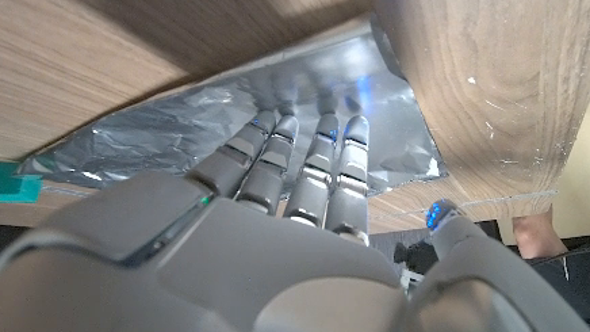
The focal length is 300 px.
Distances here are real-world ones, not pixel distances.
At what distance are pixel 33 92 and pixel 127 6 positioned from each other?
0.097 metres

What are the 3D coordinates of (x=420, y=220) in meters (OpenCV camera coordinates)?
(0.254, 0.100, 0.590)

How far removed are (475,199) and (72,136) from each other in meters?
0.497

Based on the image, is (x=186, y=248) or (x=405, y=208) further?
(x=405, y=208)

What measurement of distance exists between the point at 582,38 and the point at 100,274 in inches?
8.01

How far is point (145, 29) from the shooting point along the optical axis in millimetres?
131

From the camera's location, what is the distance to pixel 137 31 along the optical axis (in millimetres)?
133

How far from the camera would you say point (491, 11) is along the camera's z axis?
11.8 centimetres

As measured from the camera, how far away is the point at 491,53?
0.142 m

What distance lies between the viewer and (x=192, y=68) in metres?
0.155

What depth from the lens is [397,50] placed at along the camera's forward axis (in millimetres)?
141

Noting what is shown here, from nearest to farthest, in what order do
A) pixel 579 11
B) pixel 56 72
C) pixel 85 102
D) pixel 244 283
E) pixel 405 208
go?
pixel 244 283, pixel 579 11, pixel 56 72, pixel 85 102, pixel 405 208

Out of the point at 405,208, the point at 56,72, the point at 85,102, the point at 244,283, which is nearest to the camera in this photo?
the point at 244,283

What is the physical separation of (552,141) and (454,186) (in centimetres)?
14.1

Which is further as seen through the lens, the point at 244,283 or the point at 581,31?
the point at 581,31

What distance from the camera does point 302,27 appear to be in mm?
129

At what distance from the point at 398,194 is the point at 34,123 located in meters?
0.365

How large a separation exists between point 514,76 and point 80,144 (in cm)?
28.0

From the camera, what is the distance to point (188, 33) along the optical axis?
5.23 inches

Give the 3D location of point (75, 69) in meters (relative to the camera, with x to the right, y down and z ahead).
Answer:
(-0.107, -0.044, 0.157)

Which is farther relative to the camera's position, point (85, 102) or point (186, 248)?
point (85, 102)

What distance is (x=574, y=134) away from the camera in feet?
0.769

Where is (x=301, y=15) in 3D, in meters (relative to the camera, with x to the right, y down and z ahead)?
(0.003, -0.058, 0.122)
